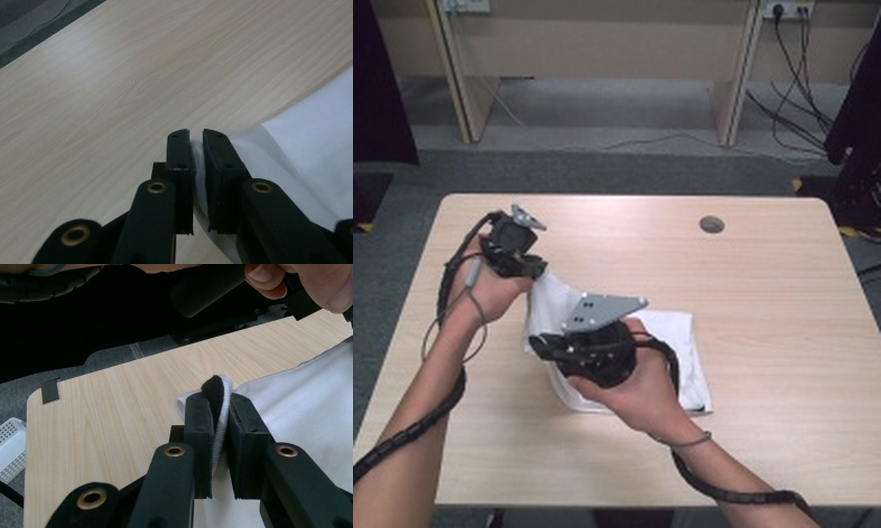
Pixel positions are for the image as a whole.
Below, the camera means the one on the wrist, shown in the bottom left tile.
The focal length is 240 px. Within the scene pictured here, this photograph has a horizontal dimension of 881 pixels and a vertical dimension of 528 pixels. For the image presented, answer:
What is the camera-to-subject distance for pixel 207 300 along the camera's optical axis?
0.156 m

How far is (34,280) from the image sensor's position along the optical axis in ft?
0.383

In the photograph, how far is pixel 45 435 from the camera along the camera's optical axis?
294 mm

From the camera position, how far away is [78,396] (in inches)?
13.28

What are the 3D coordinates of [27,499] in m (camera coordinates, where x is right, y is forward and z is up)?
(-0.142, 0.241, -0.099)

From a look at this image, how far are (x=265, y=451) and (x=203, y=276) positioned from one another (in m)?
0.113

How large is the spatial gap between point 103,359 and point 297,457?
1421 millimetres

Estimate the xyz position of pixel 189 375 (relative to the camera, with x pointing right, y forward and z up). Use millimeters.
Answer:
(18, 352, 30)

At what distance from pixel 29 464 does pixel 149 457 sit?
128 mm

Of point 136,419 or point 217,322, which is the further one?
point 217,322

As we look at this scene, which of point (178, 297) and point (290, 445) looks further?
point (178, 297)

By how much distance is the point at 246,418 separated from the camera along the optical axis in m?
0.082

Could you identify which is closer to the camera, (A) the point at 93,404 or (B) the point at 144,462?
(B) the point at 144,462

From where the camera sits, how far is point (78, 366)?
1.386 m

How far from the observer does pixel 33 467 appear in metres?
0.266

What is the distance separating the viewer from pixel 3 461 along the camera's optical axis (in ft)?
3.342

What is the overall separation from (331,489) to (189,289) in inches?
5.43
